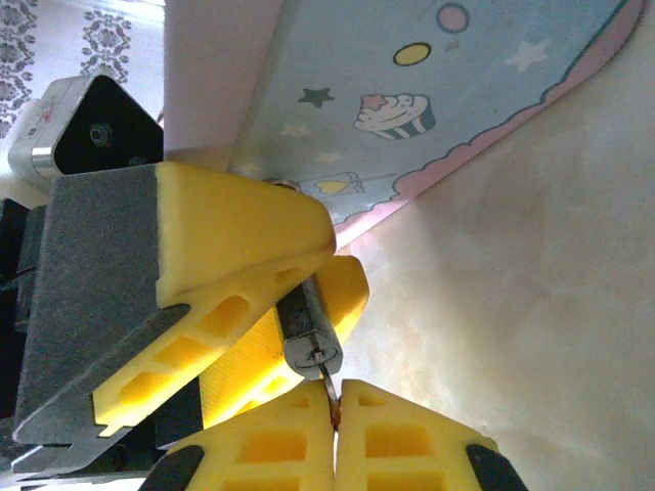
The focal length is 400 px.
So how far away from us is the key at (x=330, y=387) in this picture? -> That's 8 cm.
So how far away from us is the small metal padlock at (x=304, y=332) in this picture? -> That's 9 cm.
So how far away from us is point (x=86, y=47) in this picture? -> That's 66 cm.
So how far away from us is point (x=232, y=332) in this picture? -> That's 8 cm.
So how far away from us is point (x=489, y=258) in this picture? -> That's 10 cm.
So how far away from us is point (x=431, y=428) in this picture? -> That's 7 cm.
